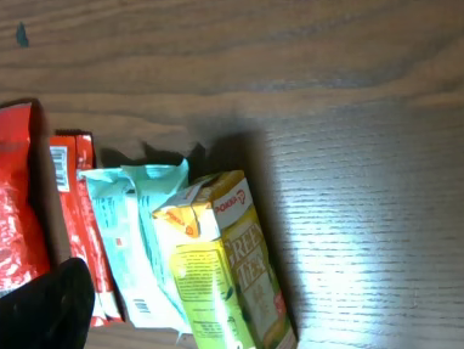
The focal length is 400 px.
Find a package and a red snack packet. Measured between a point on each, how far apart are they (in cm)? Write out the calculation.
Package: pixel (214, 246), depth ≈ 21.0 cm
Red snack packet: pixel (71, 148), depth ≈ 28.1 cm
Gap in the image plane ≈ 12.5 cm
Depth gap = 28.1 - 21.0 = 7.1 cm
Total distance = sqrt(gap in the image plane^2 + depth gap^2) = sqrt(12.5^2 + 7.1^2) = 14.4 cm
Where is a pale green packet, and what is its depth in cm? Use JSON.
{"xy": [130, 190], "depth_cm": 25.3}
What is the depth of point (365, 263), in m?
0.248
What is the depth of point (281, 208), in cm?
25.4
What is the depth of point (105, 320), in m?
0.313
